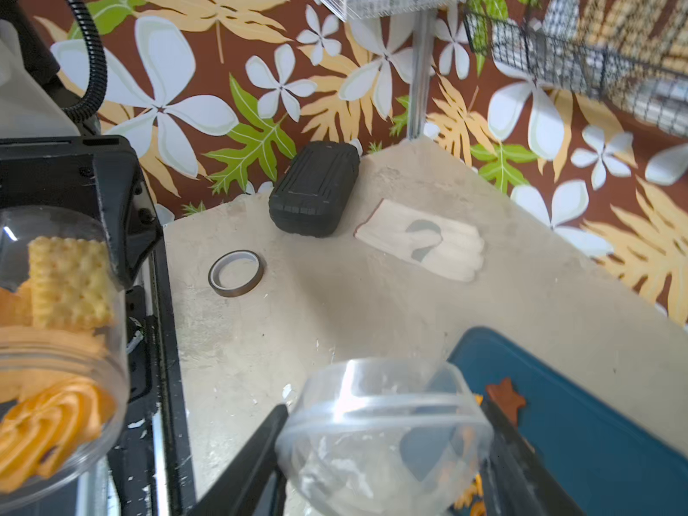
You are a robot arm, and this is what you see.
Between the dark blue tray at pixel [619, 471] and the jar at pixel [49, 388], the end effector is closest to the jar.
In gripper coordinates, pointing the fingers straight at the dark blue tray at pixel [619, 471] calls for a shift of 28.2 cm right and 27.5 cm down.
